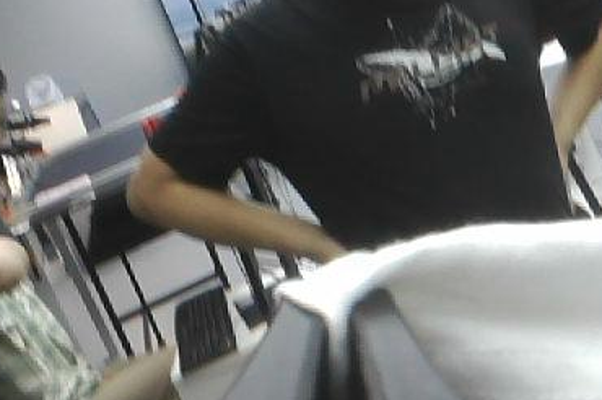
From this photo, how wide is the sleeve seen at column 217, row 129?
Answer: 125 millimetres.
what's the real distance the sleeve seen at column 217, row 129 to the T-shirt seen at column 388, row 88
Answer: 221 millimetres.
